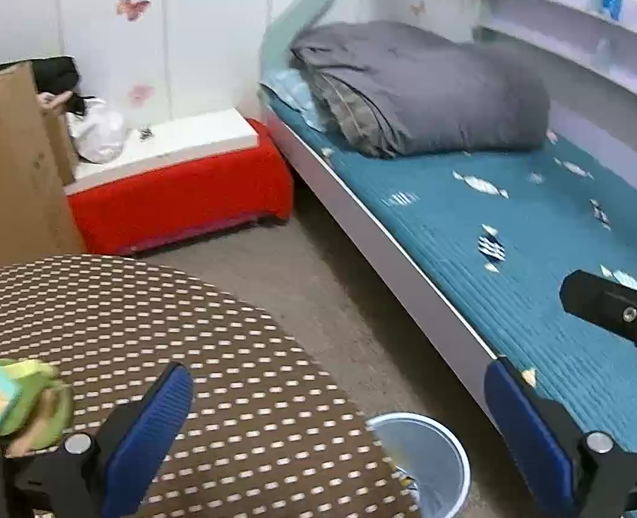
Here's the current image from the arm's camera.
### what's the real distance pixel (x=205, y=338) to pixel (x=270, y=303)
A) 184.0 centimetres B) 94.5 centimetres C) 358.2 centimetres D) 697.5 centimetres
B

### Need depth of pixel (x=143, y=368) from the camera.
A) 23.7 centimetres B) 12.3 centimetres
A

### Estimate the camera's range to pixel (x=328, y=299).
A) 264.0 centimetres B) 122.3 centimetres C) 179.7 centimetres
B

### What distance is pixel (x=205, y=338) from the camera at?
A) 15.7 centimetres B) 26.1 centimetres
B

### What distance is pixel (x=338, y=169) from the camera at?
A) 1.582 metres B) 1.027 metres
B

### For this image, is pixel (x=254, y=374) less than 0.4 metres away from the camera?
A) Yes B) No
A

